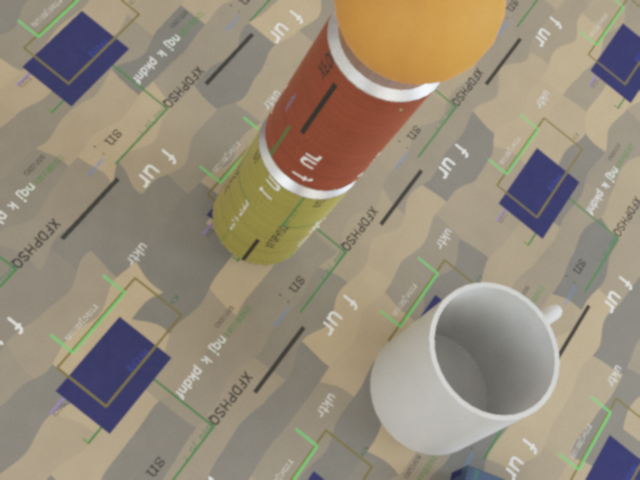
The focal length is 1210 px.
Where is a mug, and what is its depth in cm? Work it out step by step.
Pixel: (475, 361)
Edge pixels: (376, 411), (556, 319)
Apparent size = sqrt((556 - 376)^2 + (411 - 319)^2) = 202 px
Actual size: about 13.2 cm
Depth = focal length * actual size / apparent size = 1210 * 13.2 / 202 = 79.1 cm
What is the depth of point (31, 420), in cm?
73.0
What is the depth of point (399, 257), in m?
0.855
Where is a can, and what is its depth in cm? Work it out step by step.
Pixel: (336, 115)
Edge pixels: (290, 79), (385, 145)
Apparent size = sqrt((385 - 290)^2 + (145 - 79)^2) = 116 px
Actual size: about 6.4 cm
Depth = focal length * actual size / apparent size = 1210 * 6.4 / 116 = 66.8 cm
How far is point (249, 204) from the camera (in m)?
0.750
